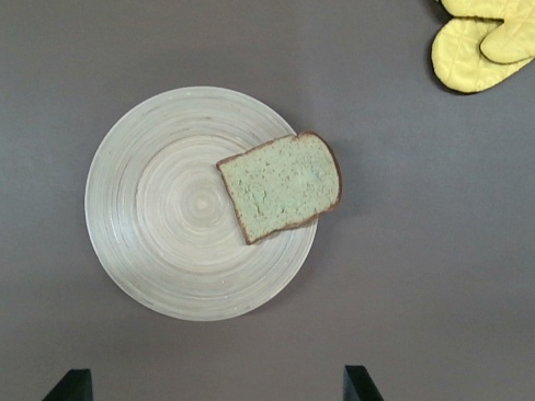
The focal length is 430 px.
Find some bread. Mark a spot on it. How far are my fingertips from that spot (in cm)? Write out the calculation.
Where the fingertips would meet: pixel (220, 375), depth ≈ 16.4 cm
Bread: pixel (281, 185), depth ≈ 52.4 cm
Ahead = object depth - fingertip depth = 52.4 - 16.4 = 36.0 cm
Right of the fingertips ≈ 5.3 cm
Down from the fingertips ≈ -9.8 cm
Straight-line distance = √(ahead² + right² + down²) = √(36.0² + 5.3² + (-9.8)²) = 37.7 cm
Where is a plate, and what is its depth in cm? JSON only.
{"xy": [181, 251], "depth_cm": 57.5}
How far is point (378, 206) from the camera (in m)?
0.568
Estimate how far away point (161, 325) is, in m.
0.593
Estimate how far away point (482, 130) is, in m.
0.552
